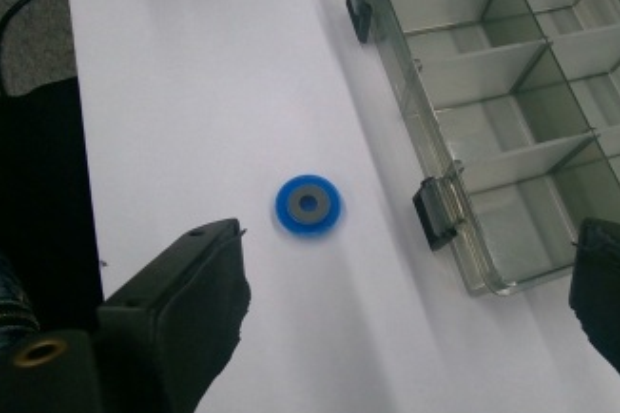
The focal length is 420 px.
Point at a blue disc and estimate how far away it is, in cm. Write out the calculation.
Pixel: (309, 200)
Edges: (276, 205), (339, 205)
Span in the image = 339 - 276 = 63 px
Actual span ≈ 2.8 cm
Depth = focal length × actual span / span in the image = 420 × 2.8 / 63 = 18.7 cm
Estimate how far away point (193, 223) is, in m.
0.184
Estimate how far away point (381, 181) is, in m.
0.200
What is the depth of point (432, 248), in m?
0.186
